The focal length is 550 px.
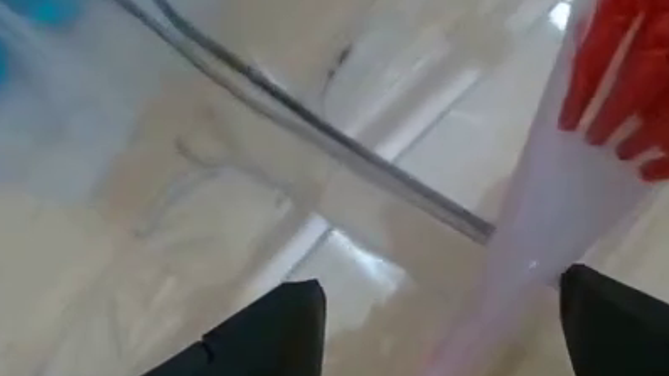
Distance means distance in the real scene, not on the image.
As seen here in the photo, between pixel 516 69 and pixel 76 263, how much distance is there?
19.2cm

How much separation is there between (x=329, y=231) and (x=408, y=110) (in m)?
0.057

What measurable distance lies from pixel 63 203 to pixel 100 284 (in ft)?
0.124

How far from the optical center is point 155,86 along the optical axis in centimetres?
23.6

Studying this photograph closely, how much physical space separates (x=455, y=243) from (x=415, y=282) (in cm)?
2.1

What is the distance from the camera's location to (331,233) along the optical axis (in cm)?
21.1

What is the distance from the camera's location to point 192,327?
8.46 inches

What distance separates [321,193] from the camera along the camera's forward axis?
215 mm

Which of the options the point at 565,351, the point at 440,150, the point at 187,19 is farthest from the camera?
the point at 187,19

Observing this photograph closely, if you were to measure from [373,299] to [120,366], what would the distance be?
101 millimetres

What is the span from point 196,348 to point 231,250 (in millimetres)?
143

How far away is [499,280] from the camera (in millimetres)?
195

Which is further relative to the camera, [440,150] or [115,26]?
[115,26]

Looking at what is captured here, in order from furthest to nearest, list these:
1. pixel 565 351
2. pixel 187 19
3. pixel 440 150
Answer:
pixel 187 19, pixel 440 150, pixel 565 351

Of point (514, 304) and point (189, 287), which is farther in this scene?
point (189, 287)

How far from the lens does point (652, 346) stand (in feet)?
0.231

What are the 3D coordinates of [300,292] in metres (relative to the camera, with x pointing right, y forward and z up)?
(-0.006, 0.096, -0.018)

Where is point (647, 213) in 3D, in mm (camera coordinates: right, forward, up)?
(116, 191, -9)

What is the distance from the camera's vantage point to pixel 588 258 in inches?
7.56

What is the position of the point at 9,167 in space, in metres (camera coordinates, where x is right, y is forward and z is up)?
(-0.136, 0.241, 0.008)

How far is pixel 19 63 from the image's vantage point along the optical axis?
227 mm

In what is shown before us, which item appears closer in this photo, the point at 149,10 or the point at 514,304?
the point at 514,304

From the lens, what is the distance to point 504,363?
191mm
